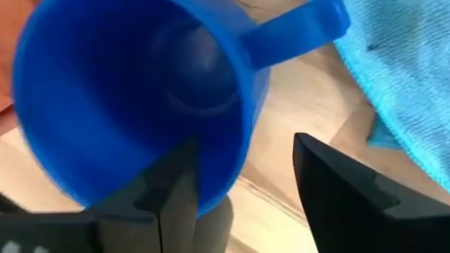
- Between the blue mug at (132, 86) and the image centre, which has the larger pixel x-coordinate, the centre or the object?
- The centre.
- Quick one, camera's view: which side of the blue mug at (132, 86) is closer to the gripper, left or right?
- Right.
- Is a rightward sweep from the image centre the one that risks meeting the blue cloth at (449, 54)?
- Yes.
- Turning the camera which way, right or left, would fail to move the blue cloth at (449, 54) toward the centre of the frame?
- Left.
